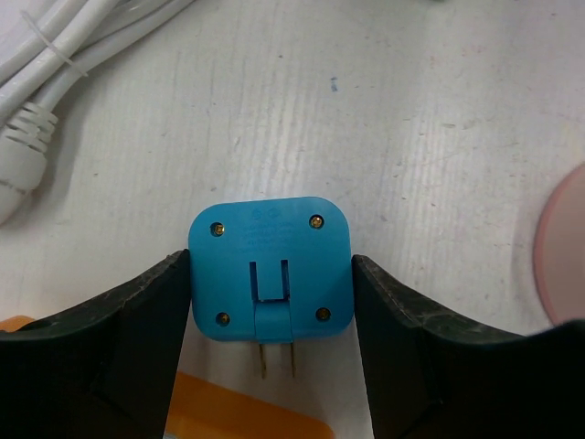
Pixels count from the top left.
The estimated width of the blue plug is 6.3 cm.
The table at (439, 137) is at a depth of 15.9 cm.
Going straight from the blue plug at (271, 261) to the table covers 9.3 cm.
